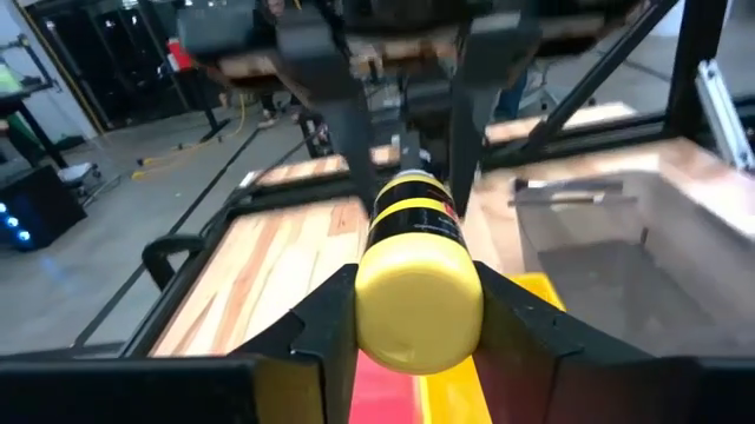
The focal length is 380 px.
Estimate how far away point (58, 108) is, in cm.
436.6
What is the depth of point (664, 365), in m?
0.04
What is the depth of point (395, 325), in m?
0.09
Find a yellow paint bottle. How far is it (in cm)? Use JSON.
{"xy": [415, 254], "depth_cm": 9.0}
